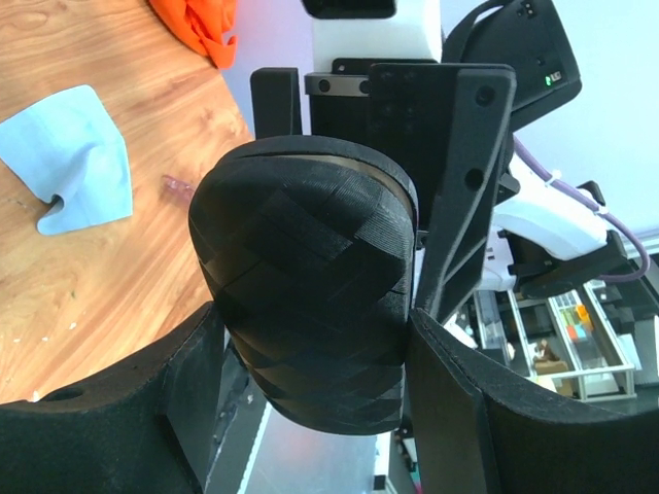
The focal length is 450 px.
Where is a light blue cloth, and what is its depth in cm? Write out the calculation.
Position in the image: (58, 143)
Edge pixels: (35, 104), (102, 222)
Apparent size = √((102 − 35)² + (222 − 104)²) = 136 px
Real size ≈ 11.4 cm
Distance from the camera = focal length × real size / apparent size = 450 × 11.4 / 136 = 37.7 cm
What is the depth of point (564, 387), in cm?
405.2
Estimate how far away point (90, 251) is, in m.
0.39
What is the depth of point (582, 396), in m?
4.05
